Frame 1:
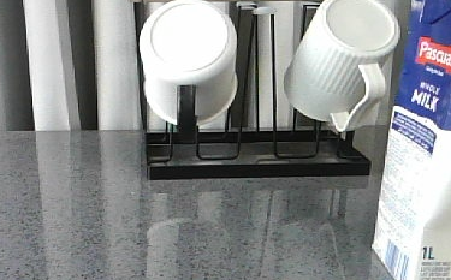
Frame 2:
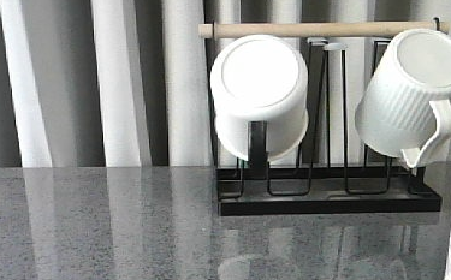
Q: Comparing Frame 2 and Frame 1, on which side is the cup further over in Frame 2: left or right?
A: right
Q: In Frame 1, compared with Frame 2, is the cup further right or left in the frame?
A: left
